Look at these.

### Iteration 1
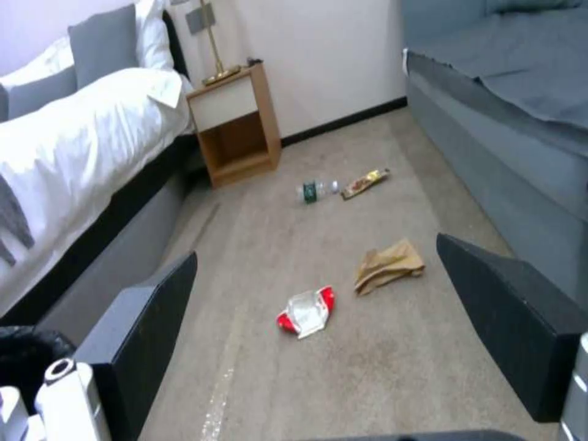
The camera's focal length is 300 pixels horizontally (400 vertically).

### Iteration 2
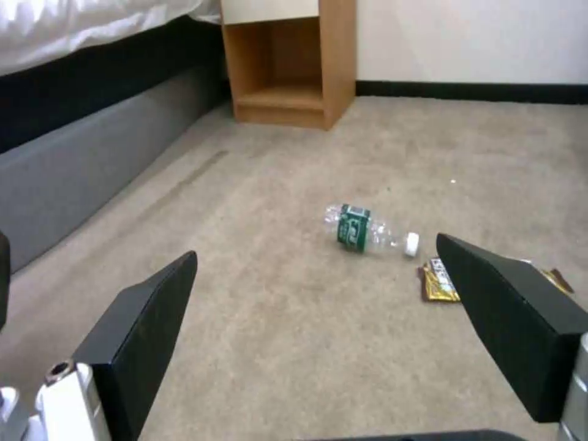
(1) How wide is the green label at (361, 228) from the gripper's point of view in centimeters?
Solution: Around 5.5 centimetres.
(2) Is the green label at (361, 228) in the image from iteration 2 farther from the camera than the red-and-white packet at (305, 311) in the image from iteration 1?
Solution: No.
